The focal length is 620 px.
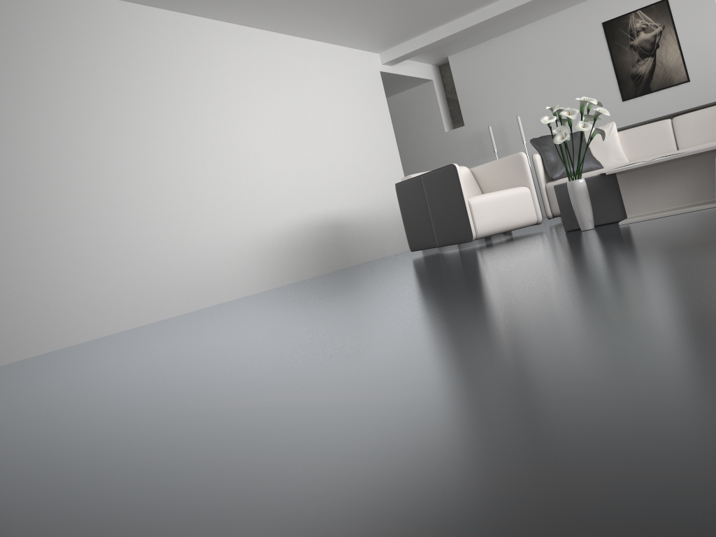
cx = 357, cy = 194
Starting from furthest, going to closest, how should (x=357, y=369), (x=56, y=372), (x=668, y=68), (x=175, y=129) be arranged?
1. (x=668, y=68)
2. (x=175, y=129)
3. (x=56, y=372)
4. (x=357, y=369)

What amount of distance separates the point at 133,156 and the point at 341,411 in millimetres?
4075

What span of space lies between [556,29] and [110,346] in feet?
21.9

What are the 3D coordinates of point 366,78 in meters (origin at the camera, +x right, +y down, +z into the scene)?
(0.10, -1.41, 7.46)

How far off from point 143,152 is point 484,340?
13.1 feet

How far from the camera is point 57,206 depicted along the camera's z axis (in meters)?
4.07

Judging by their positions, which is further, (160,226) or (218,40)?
(218,40)

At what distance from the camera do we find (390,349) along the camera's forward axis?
1360 mm

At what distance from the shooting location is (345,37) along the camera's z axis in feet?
22.7

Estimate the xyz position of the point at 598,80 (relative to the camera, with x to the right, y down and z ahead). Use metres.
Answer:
(2.96, -1.40, 7.59)

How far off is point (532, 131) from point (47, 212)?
6.03m

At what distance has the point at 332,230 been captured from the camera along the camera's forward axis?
6.30 meters

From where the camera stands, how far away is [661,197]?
12.0 ft

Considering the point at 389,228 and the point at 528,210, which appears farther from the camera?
the point at 389,228

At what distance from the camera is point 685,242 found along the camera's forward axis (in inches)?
81.2

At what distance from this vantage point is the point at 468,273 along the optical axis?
2727 mm

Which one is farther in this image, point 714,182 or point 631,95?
point 631,95

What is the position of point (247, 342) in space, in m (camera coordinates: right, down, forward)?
(-0.37, 0.49, 2.04)

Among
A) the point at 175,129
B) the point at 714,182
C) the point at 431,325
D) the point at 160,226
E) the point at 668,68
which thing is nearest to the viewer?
the point at 431,325

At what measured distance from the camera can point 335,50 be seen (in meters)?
7.08

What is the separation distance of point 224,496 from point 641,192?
11.7 ft

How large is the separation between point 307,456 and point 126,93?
14.5 ft

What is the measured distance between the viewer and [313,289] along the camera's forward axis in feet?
13.2
